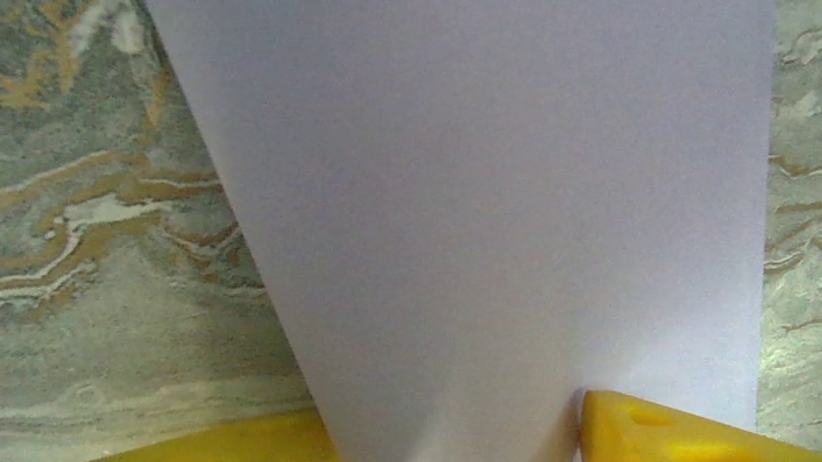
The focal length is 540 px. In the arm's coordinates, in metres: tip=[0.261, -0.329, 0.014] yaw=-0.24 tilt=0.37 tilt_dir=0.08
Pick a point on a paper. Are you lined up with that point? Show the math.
Paper: at (483, 111)
Spot straight below the gripper: (450, 422)
Error right in the picture ~ 0.005 m
Error up in the picture ~ 0.054 m
Picture right, in the arm's axes = (cos(yaw), sin(yaw)) = (cos(-0.24), sin(-0.24)) = (0.971, -0.238)
Picture up, in the arm's axes = (-sin(yaw), cos(yaw)) = (0.238, 0.971)
Move = error right * picture right + error up * picture up = 0.005 * (0.971, -0.238) + 0.054 * (0.238, 0.971) = (0.018, 0.051) m
Goal = tip + move = (0.261, -0.329) + (0.018, 0.051) = (0.279, -0.278) m
Distance to move = sqrt(0.018**2 + 0.051**2) = 0.054 m
Lined up (within 0.02 m)? 0.054 >= 0.02, so no
